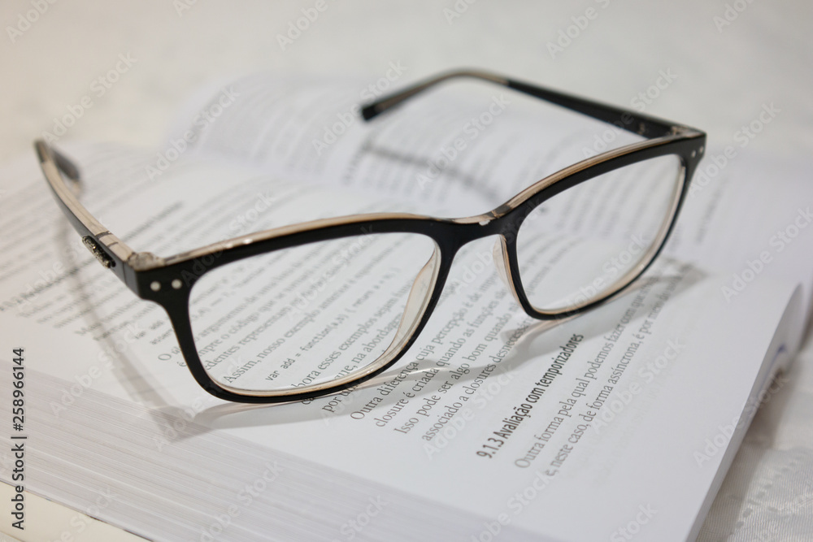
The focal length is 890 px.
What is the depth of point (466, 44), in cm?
36.6
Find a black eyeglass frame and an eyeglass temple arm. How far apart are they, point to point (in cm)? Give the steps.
Black eyeglass frame: at (444, 231), depth ≈ 18.4 cm
Eyeglass temple arm: at (544, 94), depth ≈ 27.2 cm
Gap in the image plane ≈ 5.8 cm
Depth gap = 27.2 − 18.4 = 8.8 cm
Total distance = √(gap in the image plane² + depth gap²) = √(5.8² + 8.8²) = 10.5 cm
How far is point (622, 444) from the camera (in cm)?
16.4
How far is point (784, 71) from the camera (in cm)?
32.3
